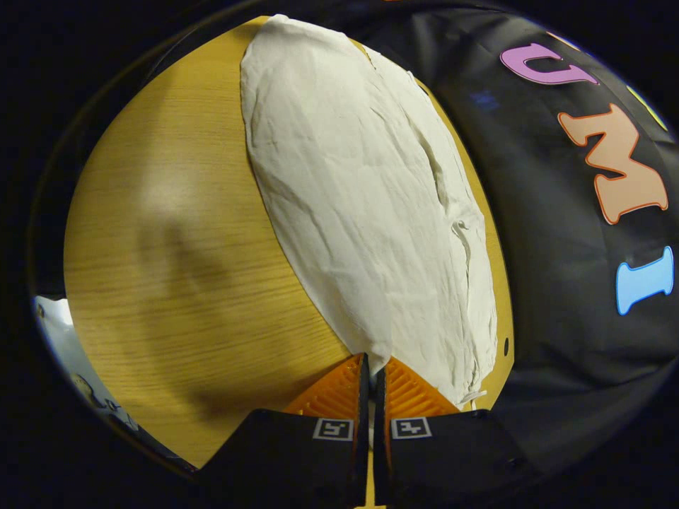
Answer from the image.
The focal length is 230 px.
Which is at a greater distance from the camera, the wooden table at x=185, y=268 or the spot at x=553, y=276?
[1] the spot at x=553, y=276
[2] the wooden table at x=185, y=268
Answer: [1] the spot at x=553, y=276
Is it more than 8 cm from the camera to the spot at x=208, y=158?
[1] Yes
[2] No
Answer: [1] Yes
From the camera's point of view, which is nearer: the spot at x=544, y=314 or the spot at x=332, y=394?
[1] the spot at x=332, y=394
[2] the spot at x=544, y=314
Answer: [1] the spot at x=332, y=394
Find the depth of the spot at x=261, y=238.
[1] 11.5 cm
[2] 19.2 cm
[3] 53.1 cm
[4] 31.9 cm
Answer: [1] 11.5 cm
